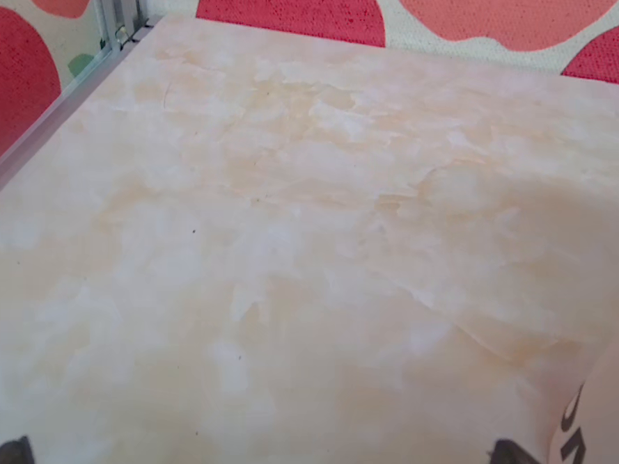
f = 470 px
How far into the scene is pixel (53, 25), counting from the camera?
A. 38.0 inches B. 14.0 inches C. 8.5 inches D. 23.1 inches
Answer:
B
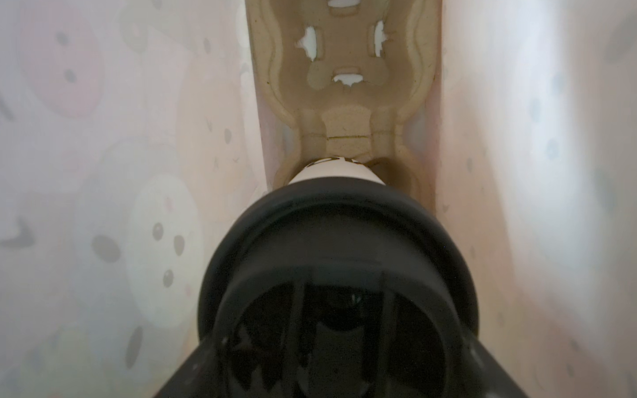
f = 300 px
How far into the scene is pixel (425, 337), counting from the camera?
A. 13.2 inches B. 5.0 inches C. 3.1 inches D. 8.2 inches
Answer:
C
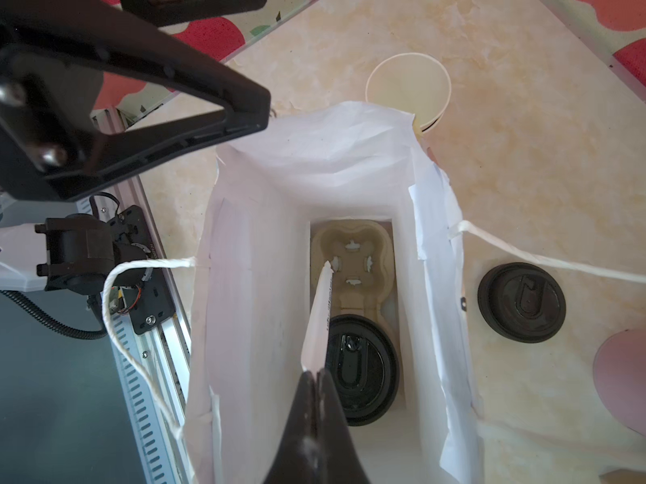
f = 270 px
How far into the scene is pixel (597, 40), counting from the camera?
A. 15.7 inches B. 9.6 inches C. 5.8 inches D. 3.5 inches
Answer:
A
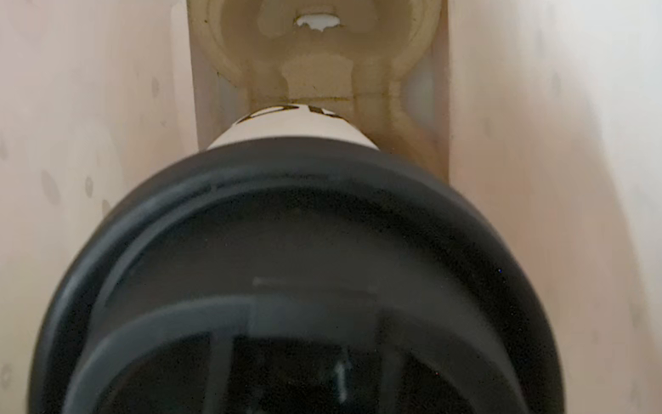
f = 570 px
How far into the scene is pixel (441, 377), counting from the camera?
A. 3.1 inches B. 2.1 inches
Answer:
A
